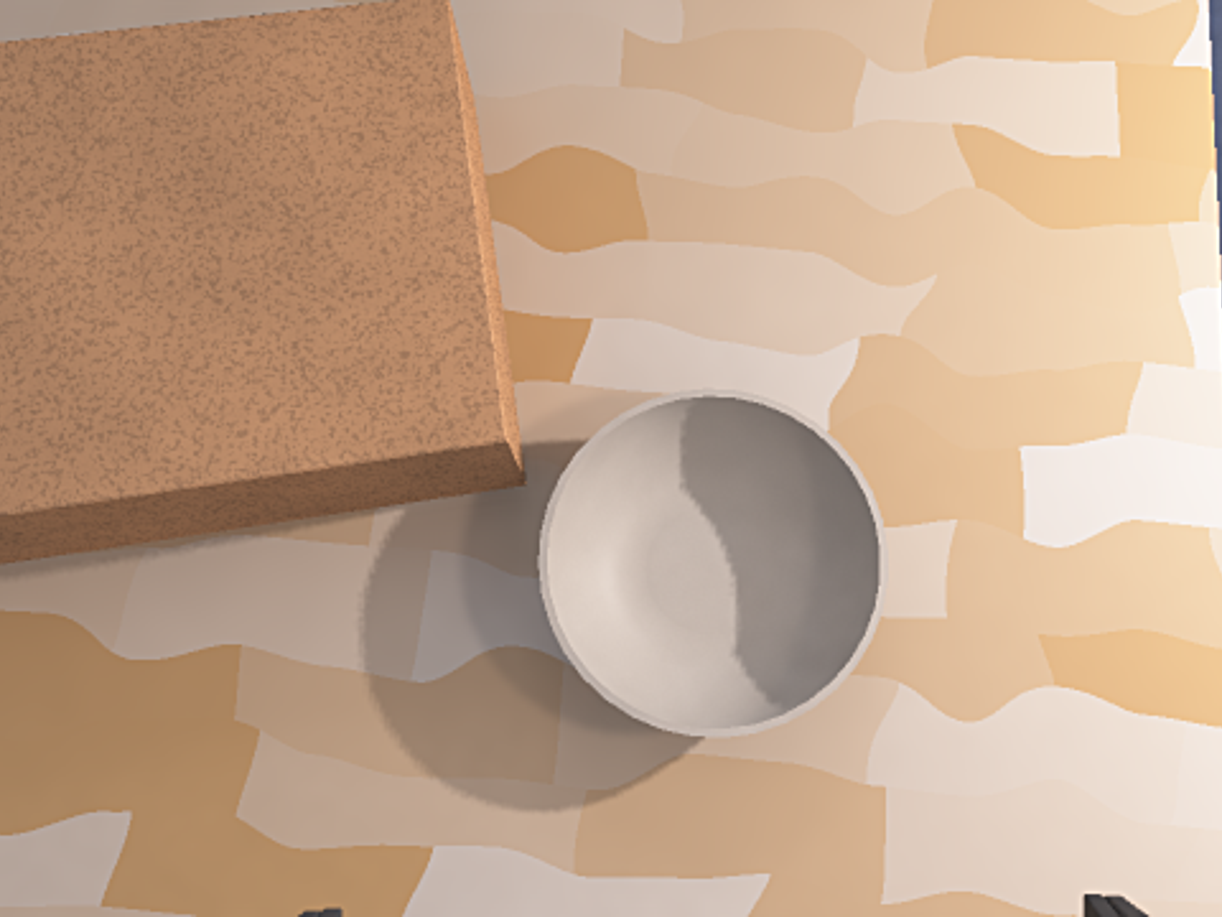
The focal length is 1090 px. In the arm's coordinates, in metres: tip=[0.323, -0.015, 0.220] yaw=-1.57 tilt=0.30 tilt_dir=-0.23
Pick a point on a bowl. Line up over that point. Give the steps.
Bowl: at (714, 564)
Going straight down, the gripper lands at: (658, 788)
Gap right in the image ≈ 0.023 m
Gap up in the image ≈ 0.086 m
Image right, in the arm's axes = (cos(yaw), sin(yaw)) = (cos(-1.57), sin(-1.57)) = (0.001, -1.000)
Image up, in the arm's axes = (-sin(yaw), cos(yaw)) = (1.000, 0.001)
Move = gap right × image right + gap up × image up = 0.023 × (0.001, -1.000) + 0.086 × (1.000, 0.001) = (0.086, -0.023) m
New position = tip + move = (0.323, -0.015) + (0.086, -0.023) = (0.409, -0.038) m
Distance to move = √(0.086² + (-0.023)²) = 0.089 m
Lined up before the move (within 0.02 m)? 0.089 ≥ 0.02, so no
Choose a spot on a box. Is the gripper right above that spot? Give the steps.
Box: at (187, 284)
Going straight down, the gripper lands at: (658, 788)
Gap right in the image ≈ -0.164 m
Gap up in the image ≈ 0.177 m
Image right, in the arm's axes = (cos(yaw), sin(yaw)) = (cos(-1.57), sin(-1.57)) = (0.001, -1.000)
Image up, in the arm's axes = (-sin(yaw), cos(yaw)) = (1.000, 0.001)
Move = gap right × image right + gap up × image up = -0.164 × (0.001, -1.000) + 0.177 × (1.000, 0.001) = (0.177, 0.164) m
New position = tip + move = (0.323, -0.015) + (0.177, 0.164) = (0.500, 0.149) m
Distance to move = √(0.177² + 0.164²) = 0.241 m
Lined up (within 0.02 m)? 0.241 ≥ 0.02, so no
